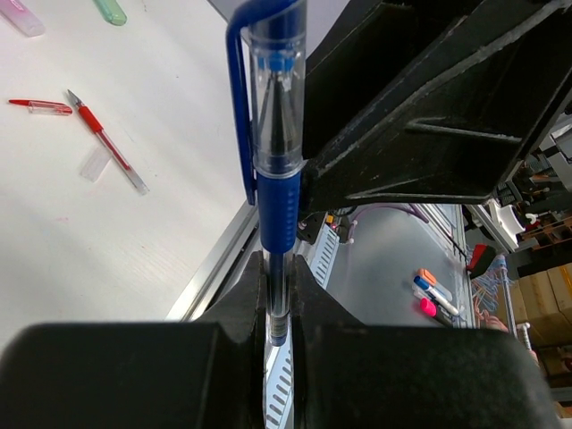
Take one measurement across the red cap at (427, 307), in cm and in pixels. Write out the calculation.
Actual span ≈ 4.2 cm
Opposite edges: (420, 300), (436, 315)
Span in pixels = √((436 - 420)² + (315 - 300)²) = 22 px
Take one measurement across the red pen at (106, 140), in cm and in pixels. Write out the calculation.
Actual span ≈ 13.5 cm
Opposite edges: (68, 91), (146, 192)
Span in pixels = √((146 - 68)² + (192 - 91)²) = 128 px
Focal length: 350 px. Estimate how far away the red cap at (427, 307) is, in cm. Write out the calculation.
Distance = focal length · actual span / span in pixels = 350 · 4.2 / 22 = 66.8 cm
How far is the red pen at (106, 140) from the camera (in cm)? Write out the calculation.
Distance = focal length · actual span / span in pixels = 350 · 13.5 / 128 = 36.9 cm
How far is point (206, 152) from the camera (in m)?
0.475
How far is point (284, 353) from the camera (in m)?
0.414
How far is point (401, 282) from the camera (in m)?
0.677
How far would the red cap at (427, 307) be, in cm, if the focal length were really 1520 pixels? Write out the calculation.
Distance = focal length · actual span / span in pixels = 1520 · 4.2 / 22 = 290.2 cm
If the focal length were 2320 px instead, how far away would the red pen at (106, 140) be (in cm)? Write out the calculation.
Distance = focal length · actual span / span in pixels = 2320 · 13.5 / 128 = 244.7 cm
